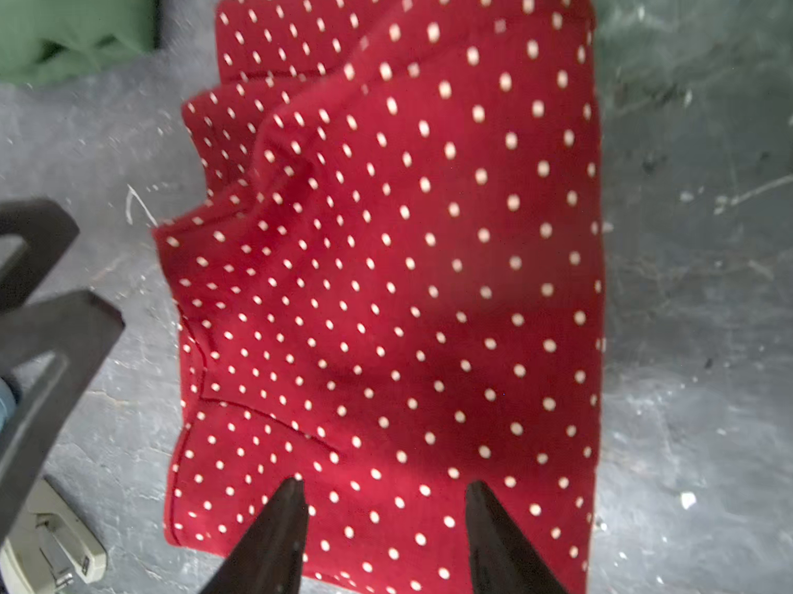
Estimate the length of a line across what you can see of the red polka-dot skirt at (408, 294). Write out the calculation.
Physical size: about 17.1 cm
Edges: (172, 294), (603, 294)
Apparent size = 603 - 172 = 431 px
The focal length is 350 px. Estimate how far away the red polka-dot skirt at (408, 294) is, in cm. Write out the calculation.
Depth = focal length * physical size / apparent size = 350 * 17.1 / 431 = 13.9 cm
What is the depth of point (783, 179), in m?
0.119
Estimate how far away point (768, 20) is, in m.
0.117
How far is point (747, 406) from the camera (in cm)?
12.6
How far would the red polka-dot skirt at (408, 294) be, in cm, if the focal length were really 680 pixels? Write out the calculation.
Depth = focal length * physical size / apparent size = 680 * 17.1 / 431 = 27.0 cm
